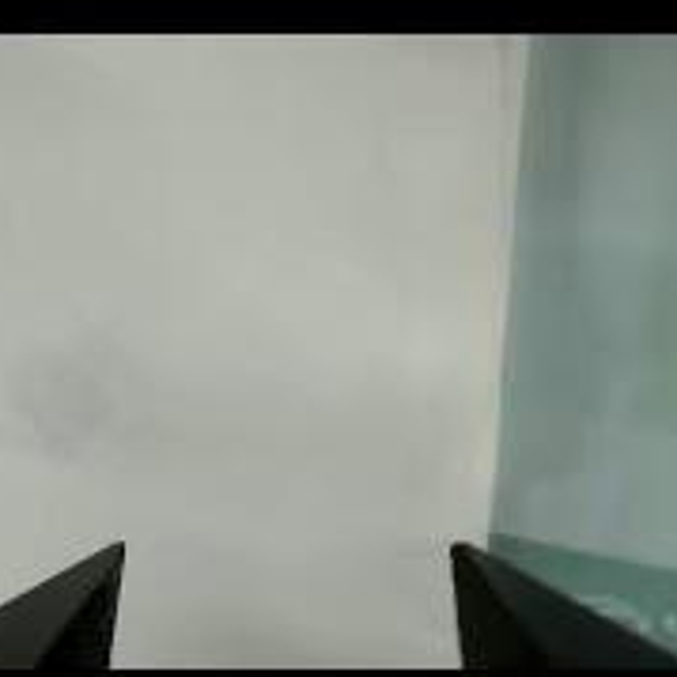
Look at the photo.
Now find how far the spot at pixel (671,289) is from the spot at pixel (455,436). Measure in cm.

6.8

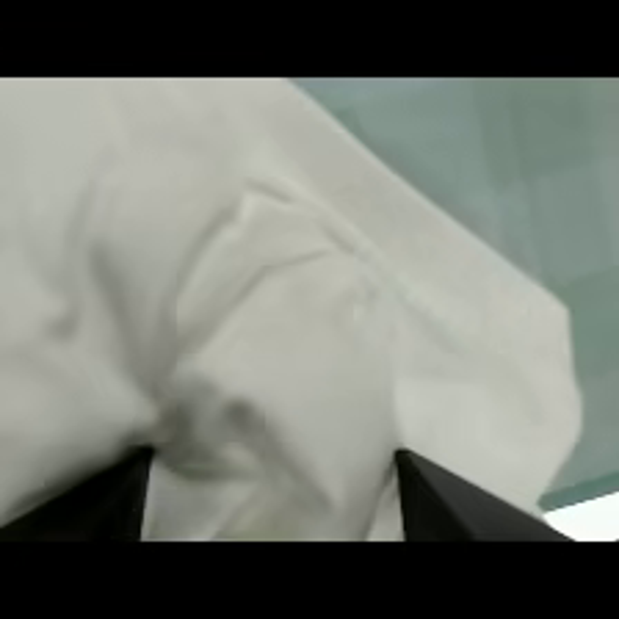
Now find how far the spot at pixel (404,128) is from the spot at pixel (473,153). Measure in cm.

3.0

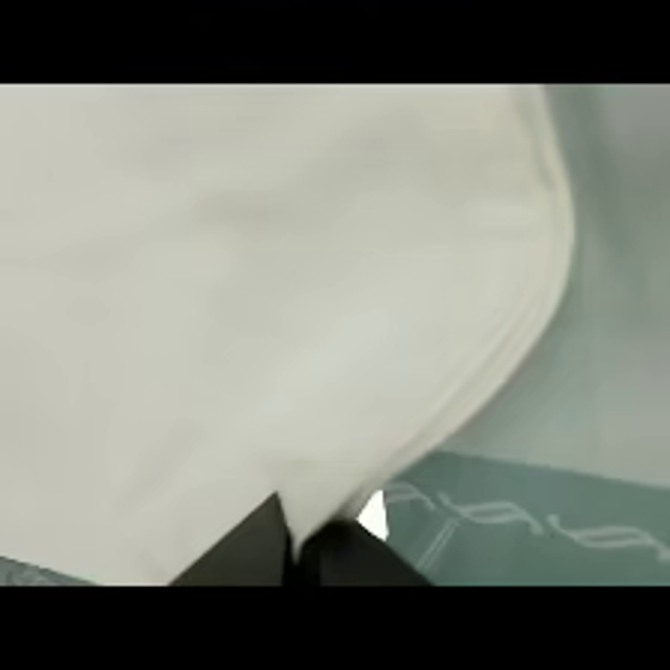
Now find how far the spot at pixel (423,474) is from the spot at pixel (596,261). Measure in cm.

9.8

